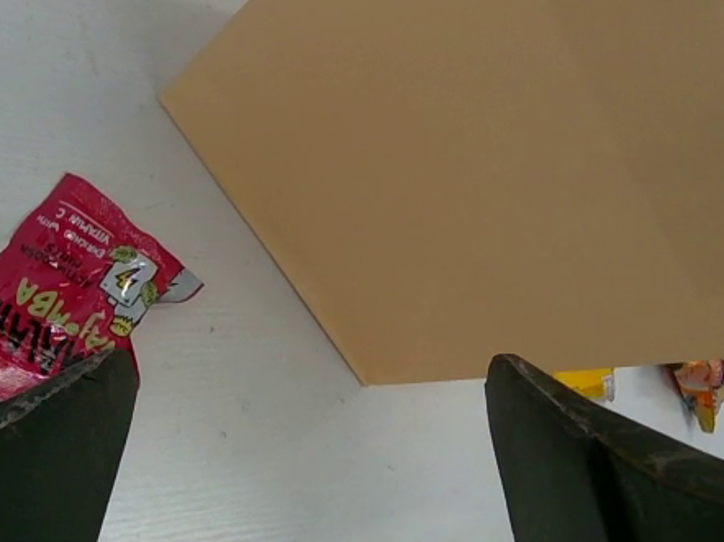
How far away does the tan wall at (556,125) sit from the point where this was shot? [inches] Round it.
9
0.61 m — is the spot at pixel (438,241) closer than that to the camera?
yes
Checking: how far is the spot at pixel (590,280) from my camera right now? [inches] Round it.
10
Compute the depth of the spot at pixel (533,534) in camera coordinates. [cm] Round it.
11
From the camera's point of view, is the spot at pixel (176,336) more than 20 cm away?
yes
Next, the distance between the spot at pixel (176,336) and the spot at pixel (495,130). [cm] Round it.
19
